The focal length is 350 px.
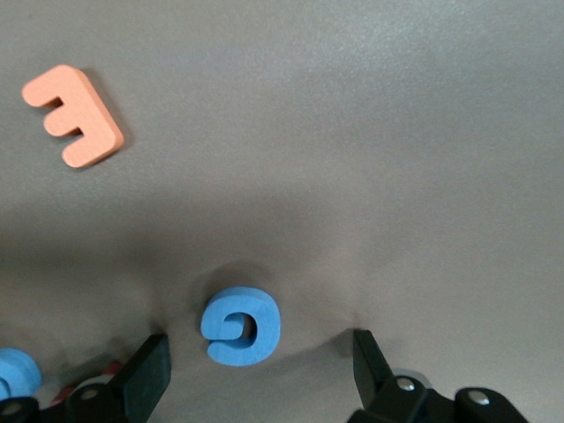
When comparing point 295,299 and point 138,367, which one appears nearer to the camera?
point 138,367

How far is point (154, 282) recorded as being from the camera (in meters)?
0.139

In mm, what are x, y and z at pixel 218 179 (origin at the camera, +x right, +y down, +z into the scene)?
(-24, -12, 132)

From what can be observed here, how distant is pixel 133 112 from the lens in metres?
0.126

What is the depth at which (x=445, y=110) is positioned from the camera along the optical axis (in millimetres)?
129

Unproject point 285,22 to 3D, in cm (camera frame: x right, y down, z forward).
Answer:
(0.1, -6.6, 12.2)

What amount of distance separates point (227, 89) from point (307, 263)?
0.073 metres

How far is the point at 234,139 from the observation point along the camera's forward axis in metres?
0.129

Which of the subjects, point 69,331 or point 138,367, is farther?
point 69,331

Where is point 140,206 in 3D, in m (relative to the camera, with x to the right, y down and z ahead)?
(-0.054, -0.002, 0.133)

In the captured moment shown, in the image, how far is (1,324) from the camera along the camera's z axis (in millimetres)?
140

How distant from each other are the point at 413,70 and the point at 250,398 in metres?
0.148

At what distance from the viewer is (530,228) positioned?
139 millimetres

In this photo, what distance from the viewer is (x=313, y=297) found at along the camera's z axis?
5.60 inches

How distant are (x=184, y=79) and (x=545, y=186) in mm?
145

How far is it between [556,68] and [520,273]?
0.080 meters

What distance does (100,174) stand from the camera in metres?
0.130

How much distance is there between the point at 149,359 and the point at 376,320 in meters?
0.091

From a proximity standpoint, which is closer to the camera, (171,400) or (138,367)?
(138,367)

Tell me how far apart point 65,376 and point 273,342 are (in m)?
0.090

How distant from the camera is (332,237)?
0.137m
